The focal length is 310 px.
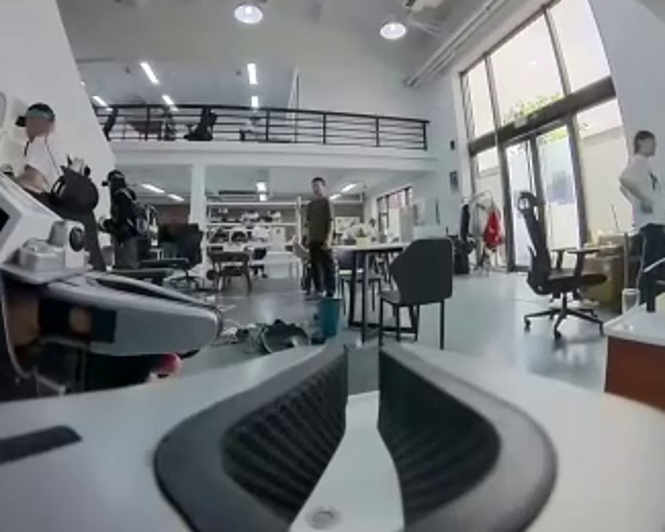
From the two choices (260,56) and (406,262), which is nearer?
(406,262)

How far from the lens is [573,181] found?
3.46 meters

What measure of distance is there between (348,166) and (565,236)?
14.568ft

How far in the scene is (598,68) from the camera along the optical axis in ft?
8.45

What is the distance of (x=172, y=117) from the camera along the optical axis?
19.313 ft

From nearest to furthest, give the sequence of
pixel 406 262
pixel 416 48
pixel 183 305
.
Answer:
pixel 183 305
pixel 406 262
pixel 416 48

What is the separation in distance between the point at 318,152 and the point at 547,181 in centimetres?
445.1

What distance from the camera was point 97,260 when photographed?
126.9cm

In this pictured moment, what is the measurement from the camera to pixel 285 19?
5284 mm

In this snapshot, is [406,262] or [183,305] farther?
[406,262]

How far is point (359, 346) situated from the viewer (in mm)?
2338

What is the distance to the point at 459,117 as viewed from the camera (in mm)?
5393

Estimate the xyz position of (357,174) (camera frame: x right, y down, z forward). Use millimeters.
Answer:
(556, -2098, 6905)

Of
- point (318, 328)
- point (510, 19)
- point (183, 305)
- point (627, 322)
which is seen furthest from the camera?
point (510, 19)

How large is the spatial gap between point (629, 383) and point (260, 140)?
6.87 metres

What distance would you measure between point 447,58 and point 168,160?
20.289 feet

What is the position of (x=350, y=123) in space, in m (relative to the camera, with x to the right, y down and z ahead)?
(0.377, -3.158, 6.380)

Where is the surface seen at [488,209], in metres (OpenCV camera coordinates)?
(2.744, -0.925, 4.976)

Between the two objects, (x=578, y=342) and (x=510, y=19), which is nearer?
(x=578, y=342)

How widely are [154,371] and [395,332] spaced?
8.120 feet

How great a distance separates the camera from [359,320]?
2.89 meters

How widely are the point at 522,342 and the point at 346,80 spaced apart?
6420 millimetres

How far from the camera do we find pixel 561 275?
6.621 feet
